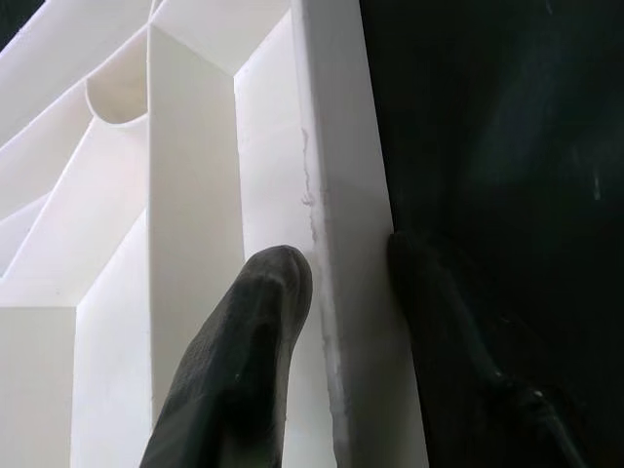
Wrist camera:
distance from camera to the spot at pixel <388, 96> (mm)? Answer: 121
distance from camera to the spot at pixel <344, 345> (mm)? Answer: 76
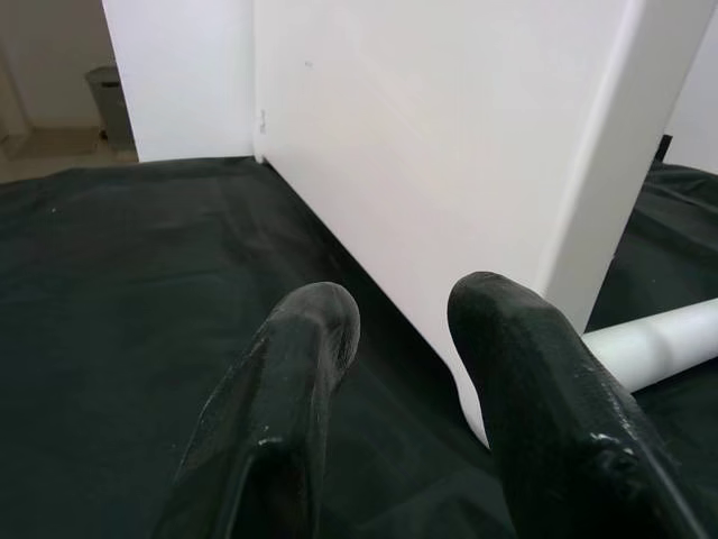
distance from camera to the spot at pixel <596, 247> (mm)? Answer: 176
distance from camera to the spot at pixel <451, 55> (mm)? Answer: 209
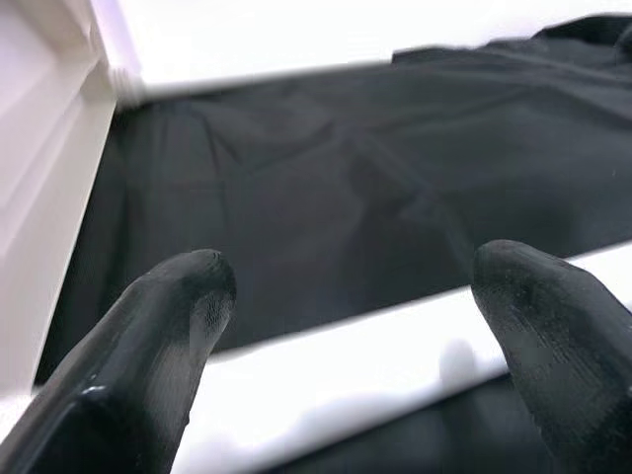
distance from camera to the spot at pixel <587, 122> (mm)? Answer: 351
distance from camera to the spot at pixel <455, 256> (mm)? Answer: 210
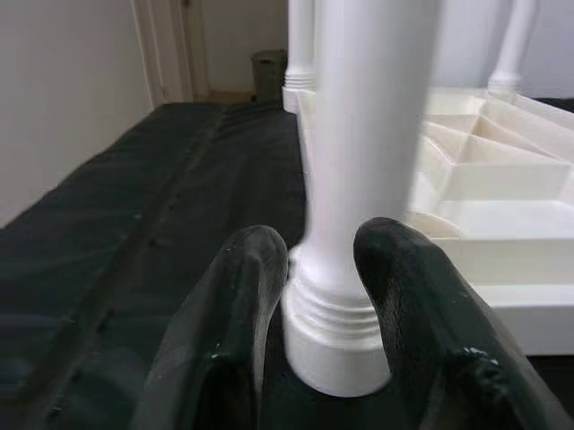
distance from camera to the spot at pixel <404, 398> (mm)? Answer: 70
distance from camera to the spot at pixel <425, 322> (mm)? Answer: 62
